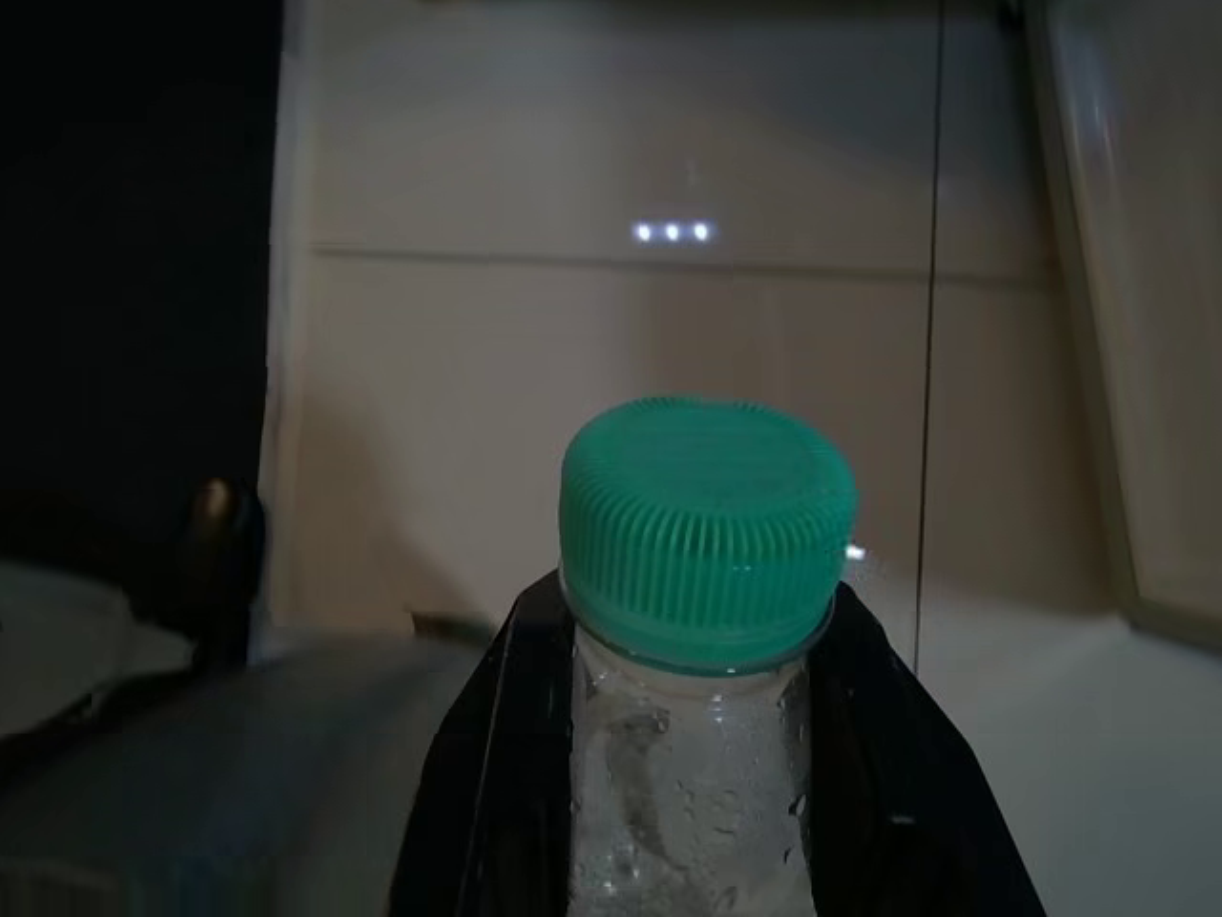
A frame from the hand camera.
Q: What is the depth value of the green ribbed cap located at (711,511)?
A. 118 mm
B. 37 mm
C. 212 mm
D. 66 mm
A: D. 66 mm
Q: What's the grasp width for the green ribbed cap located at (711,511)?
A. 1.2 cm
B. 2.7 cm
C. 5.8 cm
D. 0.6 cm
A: B. 2.7 cm
